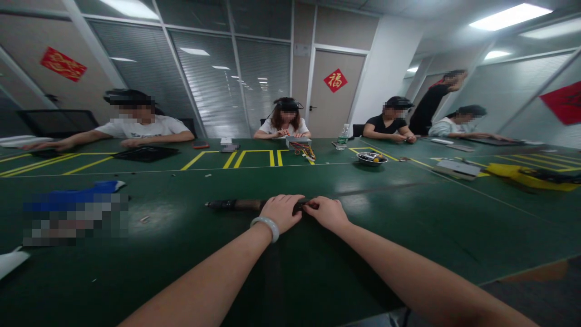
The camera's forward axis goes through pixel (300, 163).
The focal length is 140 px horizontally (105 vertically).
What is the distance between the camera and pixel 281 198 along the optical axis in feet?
1.243

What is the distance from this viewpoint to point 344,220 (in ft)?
1.101

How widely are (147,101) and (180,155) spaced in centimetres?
77.6

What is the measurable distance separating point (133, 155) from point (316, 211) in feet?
3.430

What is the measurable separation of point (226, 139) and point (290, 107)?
0.590m

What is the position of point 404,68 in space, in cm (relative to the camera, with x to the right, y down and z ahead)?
(183.4, -221.6, 248.0)

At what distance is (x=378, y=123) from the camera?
146.1cm

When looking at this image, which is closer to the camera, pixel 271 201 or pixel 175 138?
pixel 271 201

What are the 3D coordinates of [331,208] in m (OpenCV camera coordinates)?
(0.081, 0.157, 0.364)

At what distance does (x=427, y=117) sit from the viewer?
2267 millimetres

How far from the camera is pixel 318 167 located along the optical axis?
722mm

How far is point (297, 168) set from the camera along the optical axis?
0.703 m

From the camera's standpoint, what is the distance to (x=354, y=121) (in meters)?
2.942

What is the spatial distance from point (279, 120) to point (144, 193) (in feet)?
3.248

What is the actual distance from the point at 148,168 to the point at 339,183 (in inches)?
33.71

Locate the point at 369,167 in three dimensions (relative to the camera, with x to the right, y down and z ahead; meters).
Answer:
(0.363, 0.038, 0.744)

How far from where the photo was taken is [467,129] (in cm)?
180.9

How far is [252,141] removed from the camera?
3.578 ft

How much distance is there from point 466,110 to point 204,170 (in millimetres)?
2781
